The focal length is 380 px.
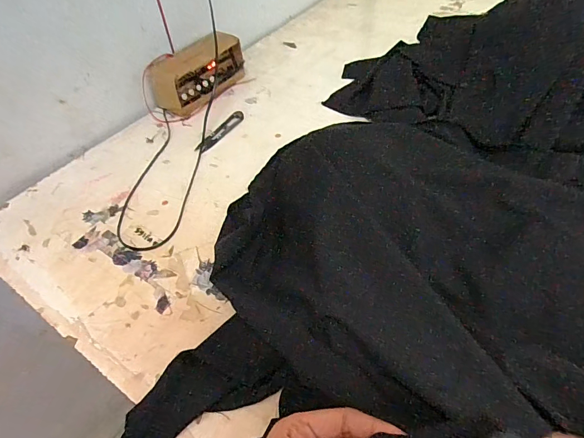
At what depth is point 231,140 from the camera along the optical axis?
2.088 feet

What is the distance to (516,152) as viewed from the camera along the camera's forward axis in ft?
1.609

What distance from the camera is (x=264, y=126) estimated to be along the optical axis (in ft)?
2.149

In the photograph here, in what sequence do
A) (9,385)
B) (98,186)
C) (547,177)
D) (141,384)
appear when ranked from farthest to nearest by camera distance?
1. (9,385)
2. (98,186)
3. (547,177)
4. (141,384)

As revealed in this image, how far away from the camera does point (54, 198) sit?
22.20 inches

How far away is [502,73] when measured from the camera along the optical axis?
590mm

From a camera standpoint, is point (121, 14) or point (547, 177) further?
point (121, 14)

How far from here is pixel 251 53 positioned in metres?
0.845

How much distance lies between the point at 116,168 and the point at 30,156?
12.3cm

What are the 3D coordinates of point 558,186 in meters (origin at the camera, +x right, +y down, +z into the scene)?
(0.307, -0.037, 0.436)

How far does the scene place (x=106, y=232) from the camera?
518mm

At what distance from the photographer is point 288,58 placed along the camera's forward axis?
807mm

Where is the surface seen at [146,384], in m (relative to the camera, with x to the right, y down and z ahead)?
(-0.147, 0.167, 0.382)

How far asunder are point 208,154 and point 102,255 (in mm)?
224

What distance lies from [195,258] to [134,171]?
0.682 ft

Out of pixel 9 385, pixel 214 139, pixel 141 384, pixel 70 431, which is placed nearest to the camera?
pixel 141 384

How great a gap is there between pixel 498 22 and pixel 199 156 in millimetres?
543

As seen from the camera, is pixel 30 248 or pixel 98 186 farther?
pixel 98 186

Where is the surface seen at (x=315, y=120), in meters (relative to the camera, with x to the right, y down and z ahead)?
(0.040, -0.172, 0.656)

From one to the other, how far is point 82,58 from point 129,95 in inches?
3.62

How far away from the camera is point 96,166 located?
1.987 ft

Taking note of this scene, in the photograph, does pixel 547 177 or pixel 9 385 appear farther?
pixel 9 385

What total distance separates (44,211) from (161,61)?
1.090 feet
